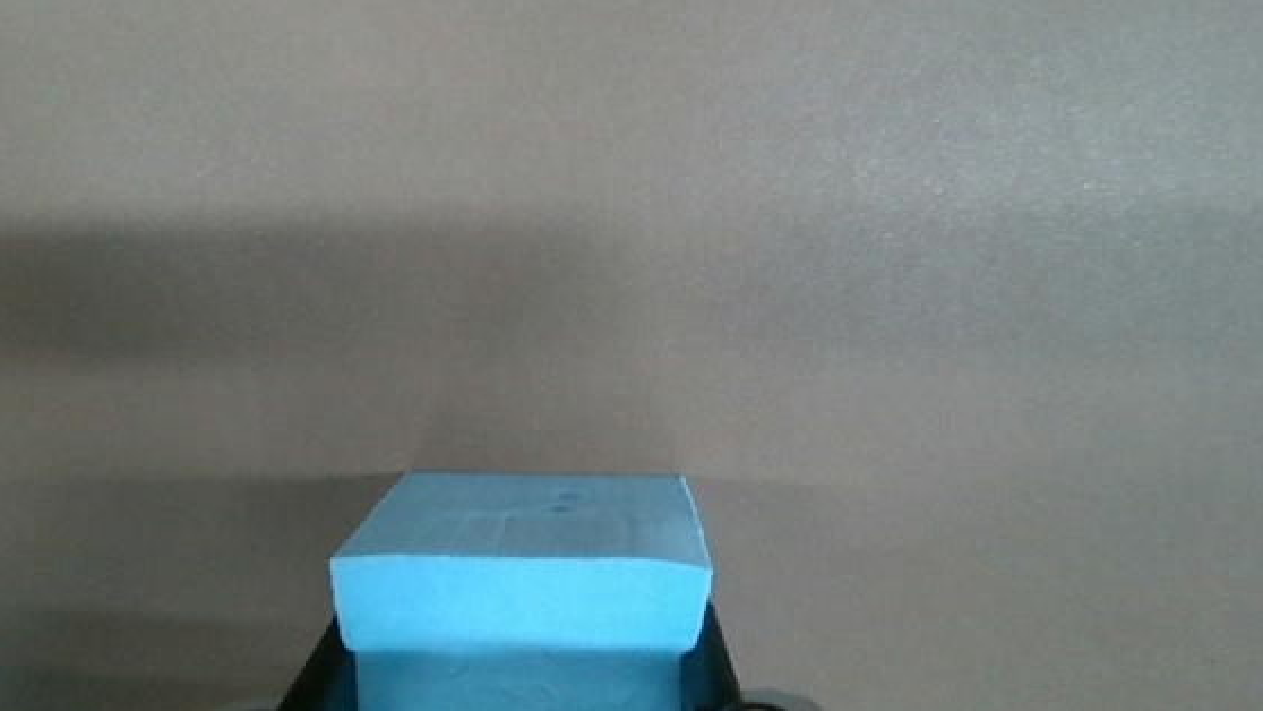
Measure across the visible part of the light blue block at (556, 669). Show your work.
Real size ≈ 5.0 cm
Edges: (358, 669), (677, 669)
Size in the image = 677 - 358 = 319 px
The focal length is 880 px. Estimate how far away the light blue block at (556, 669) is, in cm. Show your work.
Distance = focal length × real size / size in the image = 880 × 5.0 / 319 = 13.8 cm
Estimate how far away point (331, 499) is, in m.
0.194
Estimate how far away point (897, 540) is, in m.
0.192
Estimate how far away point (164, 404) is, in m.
0.193
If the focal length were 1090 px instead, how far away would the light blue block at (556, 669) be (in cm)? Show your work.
Distance = focal length × real size / size in the image = 1090 × 5.0 / 319 = 17.1 cm
